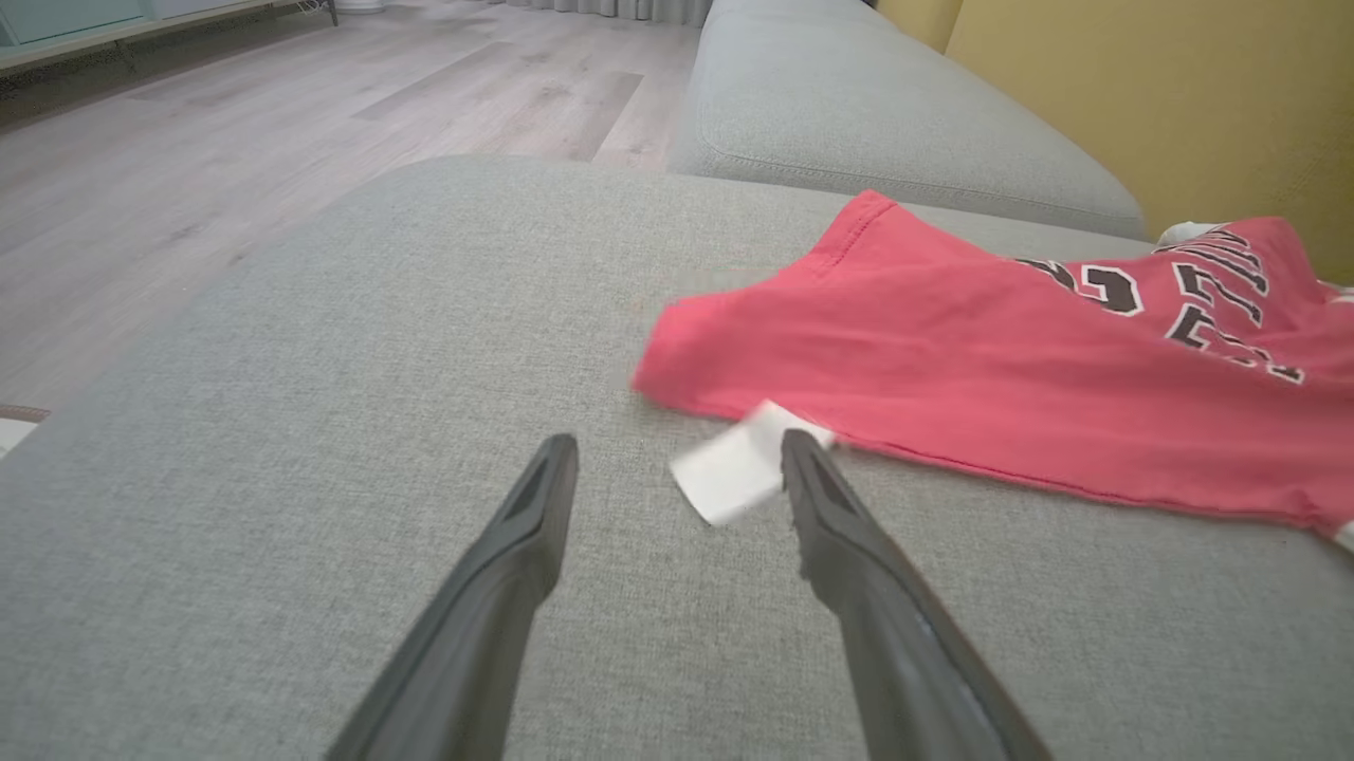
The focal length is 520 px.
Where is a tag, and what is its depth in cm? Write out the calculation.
Position in the image: (740, 470)
Edges: (734, 424), (777, 493)
Apparent size = √((777 - 734)² + (493 - 424)²) = 81 px
True size ≈ 3.1 cm
Distance from the camera = focal length · true size / apparent size = 520 · 3.1 / 81 = 19.9 cm
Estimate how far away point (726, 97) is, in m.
0.65
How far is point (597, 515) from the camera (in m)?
0.17
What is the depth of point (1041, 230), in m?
0.37
